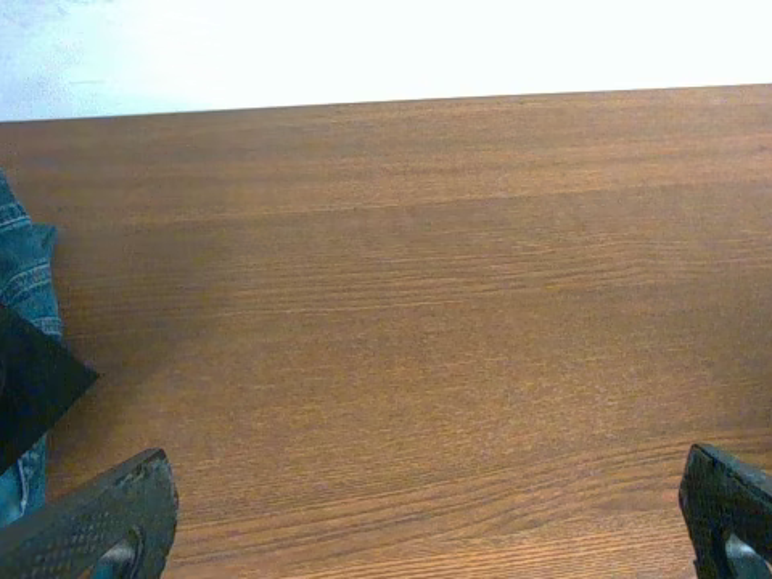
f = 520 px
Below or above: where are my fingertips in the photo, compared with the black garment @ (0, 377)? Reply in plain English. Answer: In the photo, the fingertips are below the black garment @ (0, 377).
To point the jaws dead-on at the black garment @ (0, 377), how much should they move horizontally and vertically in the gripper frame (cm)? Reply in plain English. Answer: The sideways and vertical offset from the gripper's axis to the black garment @ (0, 377) is 22.0cm left and 8.3cm down.
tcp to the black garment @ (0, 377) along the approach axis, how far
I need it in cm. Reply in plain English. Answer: Only counting the approach direction, the black garment @ (0, 377) is forward of the fingertip plane by 14.6cm.
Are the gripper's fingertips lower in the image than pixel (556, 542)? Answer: No.
